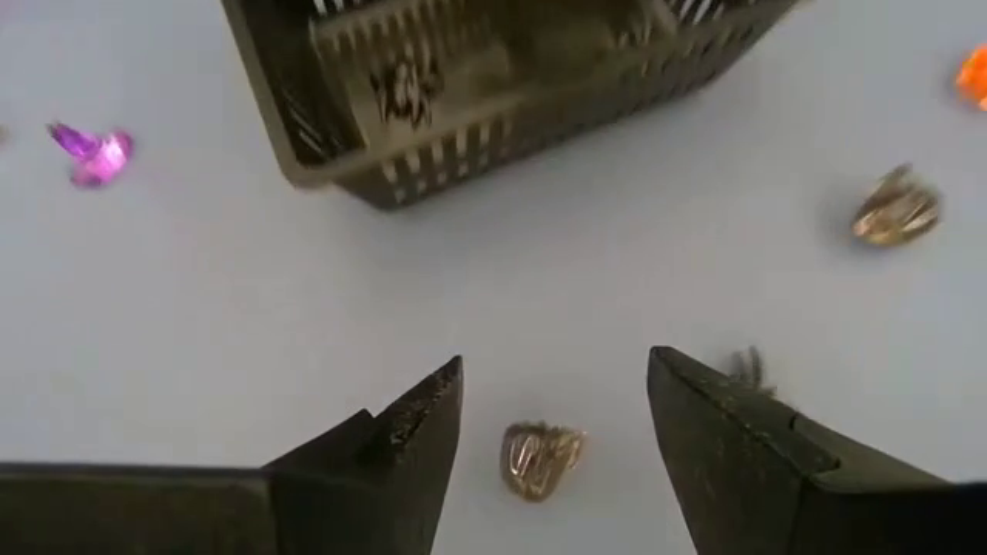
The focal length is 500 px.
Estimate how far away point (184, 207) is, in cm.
17.2
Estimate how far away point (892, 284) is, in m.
0.16
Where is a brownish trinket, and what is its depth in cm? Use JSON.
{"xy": [543, 447], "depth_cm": 13.6}
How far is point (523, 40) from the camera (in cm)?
18.8
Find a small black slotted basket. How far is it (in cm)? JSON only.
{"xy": [417, 91], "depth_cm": 18.0}
